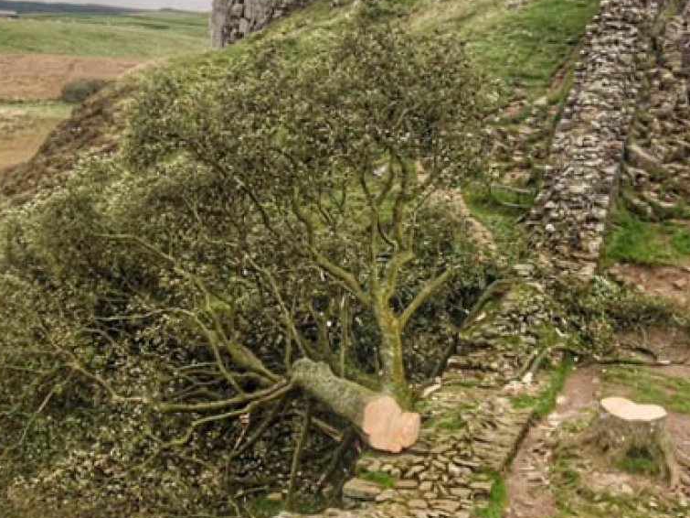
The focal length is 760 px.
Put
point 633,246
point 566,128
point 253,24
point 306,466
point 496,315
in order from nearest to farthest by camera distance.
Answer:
point 306,466 < point 496,315 < point 633,246 < point 566,128 < point 253,24

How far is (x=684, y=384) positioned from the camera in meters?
19.3

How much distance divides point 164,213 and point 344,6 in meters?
47.3

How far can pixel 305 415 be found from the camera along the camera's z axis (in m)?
17.0

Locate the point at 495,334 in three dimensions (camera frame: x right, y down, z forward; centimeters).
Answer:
(414, 207, 2114)

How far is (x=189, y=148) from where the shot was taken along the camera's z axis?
1992 centimetres

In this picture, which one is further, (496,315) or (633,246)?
(633,246)

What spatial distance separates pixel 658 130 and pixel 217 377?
21.9m

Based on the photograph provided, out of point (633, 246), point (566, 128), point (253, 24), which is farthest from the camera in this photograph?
point (253, 24)

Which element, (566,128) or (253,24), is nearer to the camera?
(566,128)

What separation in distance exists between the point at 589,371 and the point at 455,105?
8050mm

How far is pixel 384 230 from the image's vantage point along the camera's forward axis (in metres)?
26.2

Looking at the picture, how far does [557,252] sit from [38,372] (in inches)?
636

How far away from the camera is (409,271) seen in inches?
893

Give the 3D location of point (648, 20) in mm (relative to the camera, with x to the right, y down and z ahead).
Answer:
(15436, -12126, 39157)

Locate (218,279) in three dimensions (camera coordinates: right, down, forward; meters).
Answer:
(-3.36, 0.55, 20.31)

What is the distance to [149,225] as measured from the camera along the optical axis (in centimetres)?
1992

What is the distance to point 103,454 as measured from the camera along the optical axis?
673 inches

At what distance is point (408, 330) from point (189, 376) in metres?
6.95

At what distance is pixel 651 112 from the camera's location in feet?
108

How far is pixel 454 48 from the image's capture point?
74.8ft

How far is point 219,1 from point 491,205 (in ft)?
187
